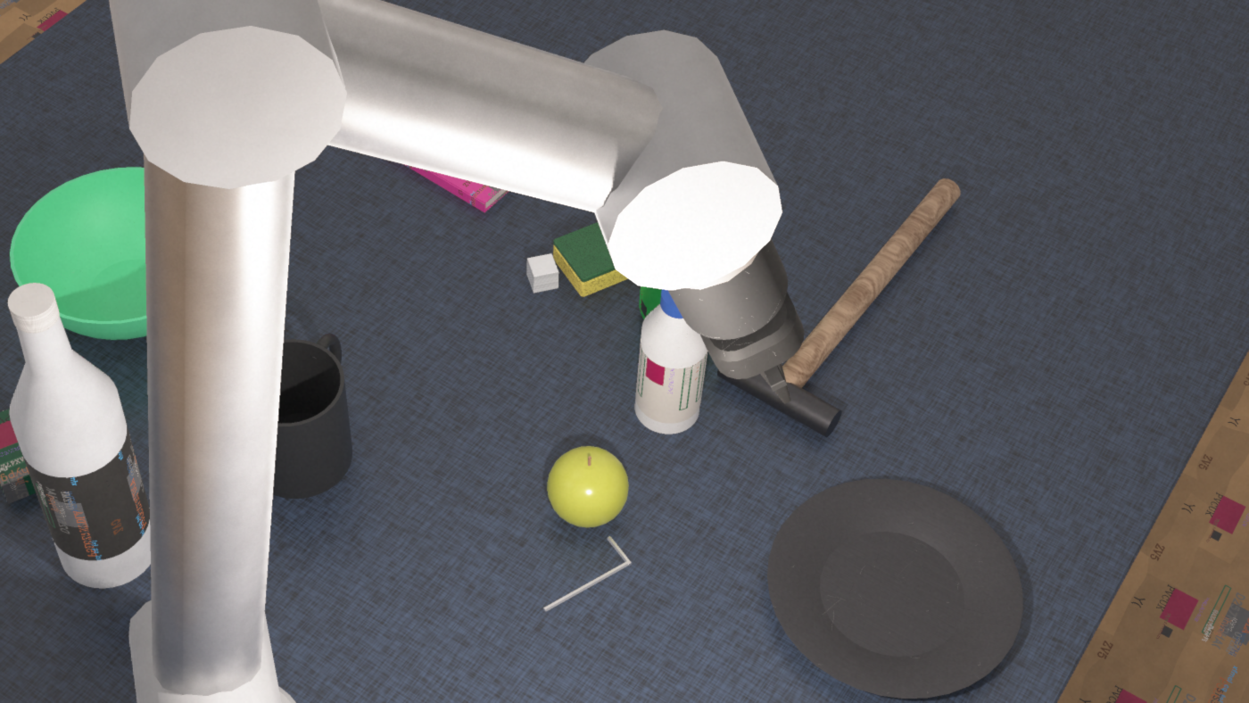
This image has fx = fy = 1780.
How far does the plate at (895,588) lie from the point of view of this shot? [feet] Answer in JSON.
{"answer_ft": 4.7}
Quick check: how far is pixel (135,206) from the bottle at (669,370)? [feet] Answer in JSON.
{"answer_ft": 1.7}
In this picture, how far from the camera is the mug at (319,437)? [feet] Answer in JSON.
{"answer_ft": 4.6}
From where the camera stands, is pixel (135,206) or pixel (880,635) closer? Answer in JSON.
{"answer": "pixel (880,635)"}
